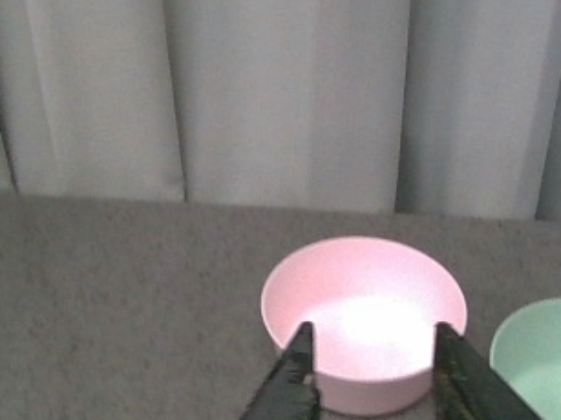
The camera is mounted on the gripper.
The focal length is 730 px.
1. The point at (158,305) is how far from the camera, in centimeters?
49.4cm
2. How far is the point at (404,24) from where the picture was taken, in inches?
19.3in
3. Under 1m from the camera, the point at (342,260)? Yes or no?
yes
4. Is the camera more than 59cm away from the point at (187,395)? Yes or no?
no
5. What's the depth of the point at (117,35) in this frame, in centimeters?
50.3cm
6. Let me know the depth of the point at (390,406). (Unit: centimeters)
40.5cm
